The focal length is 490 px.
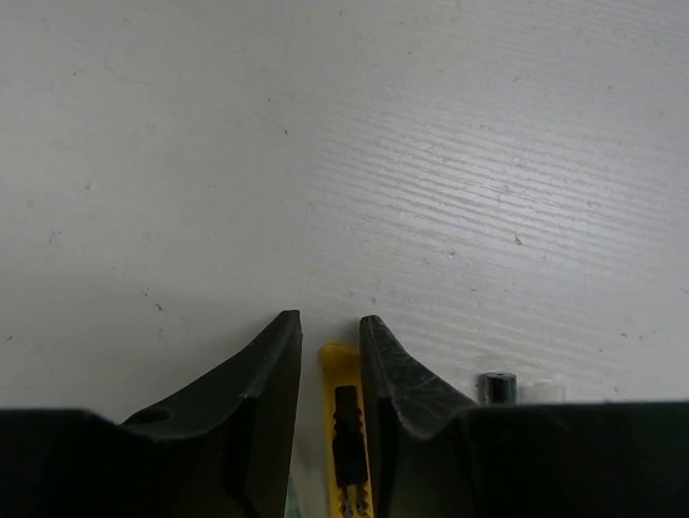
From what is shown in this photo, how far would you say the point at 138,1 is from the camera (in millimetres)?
156

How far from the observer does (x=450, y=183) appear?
0.155 meters

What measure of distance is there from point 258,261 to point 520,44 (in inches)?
4.28

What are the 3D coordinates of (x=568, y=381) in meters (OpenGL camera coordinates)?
(0.071, -0.039, -0.153)

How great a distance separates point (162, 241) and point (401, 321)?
3.09 inches

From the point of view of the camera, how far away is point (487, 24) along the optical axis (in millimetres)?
158

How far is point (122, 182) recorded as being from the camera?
0.153 m

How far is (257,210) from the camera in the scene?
15.3cm

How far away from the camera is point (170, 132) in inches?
6.06

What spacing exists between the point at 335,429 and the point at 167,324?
61mm

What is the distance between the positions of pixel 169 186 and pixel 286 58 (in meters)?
0.054

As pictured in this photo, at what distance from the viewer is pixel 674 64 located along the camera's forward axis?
158 mm

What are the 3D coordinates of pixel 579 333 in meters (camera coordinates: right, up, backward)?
(0.074, -0.023, -0.153)

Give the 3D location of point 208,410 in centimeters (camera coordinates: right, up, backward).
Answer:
(-2.1, -2.4, -7.7)

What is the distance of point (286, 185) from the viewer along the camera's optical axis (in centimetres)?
15.4

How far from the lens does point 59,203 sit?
0.152 metres

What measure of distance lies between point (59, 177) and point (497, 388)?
0.493 feet

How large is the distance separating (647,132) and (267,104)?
0.122 metres
